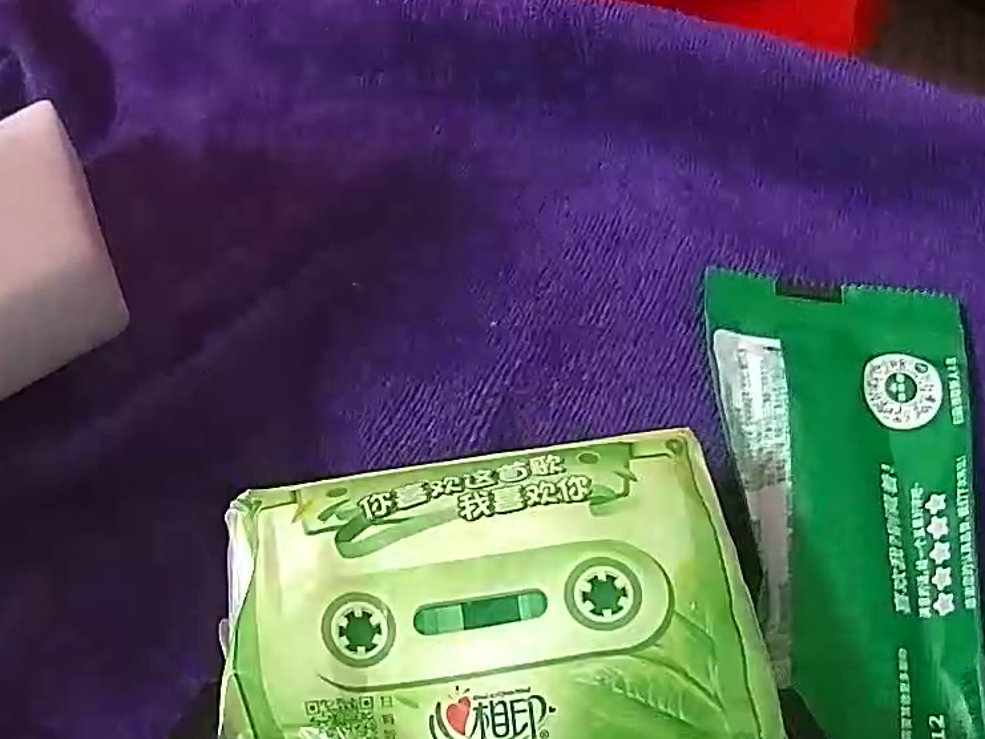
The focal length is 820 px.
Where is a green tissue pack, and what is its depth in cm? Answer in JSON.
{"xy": [481, 658], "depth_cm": 10.3}
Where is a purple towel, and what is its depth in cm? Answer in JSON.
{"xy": [400, 226], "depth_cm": 17.7}
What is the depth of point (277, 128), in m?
0.196
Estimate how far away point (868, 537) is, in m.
0.130
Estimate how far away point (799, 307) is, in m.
0.150
